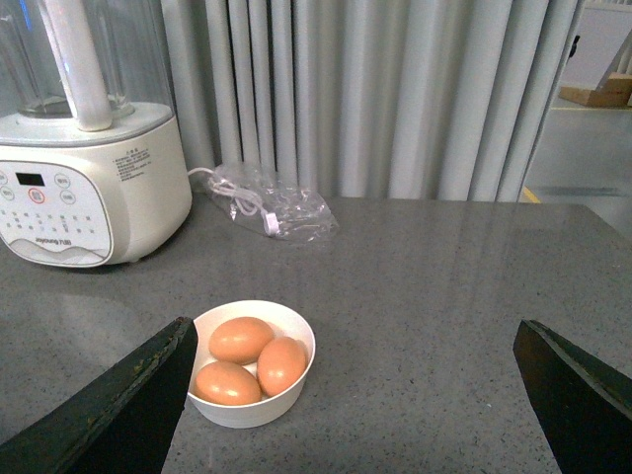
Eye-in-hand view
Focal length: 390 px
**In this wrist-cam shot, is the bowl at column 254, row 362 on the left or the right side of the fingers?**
For the bowl at column 254, row 362, it's left.

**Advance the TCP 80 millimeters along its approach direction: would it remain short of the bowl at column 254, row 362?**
yes

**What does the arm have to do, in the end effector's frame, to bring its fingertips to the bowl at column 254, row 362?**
The gripper should go 65 millimeters to the left, 203 millimeters down and 177 millimeters forward.

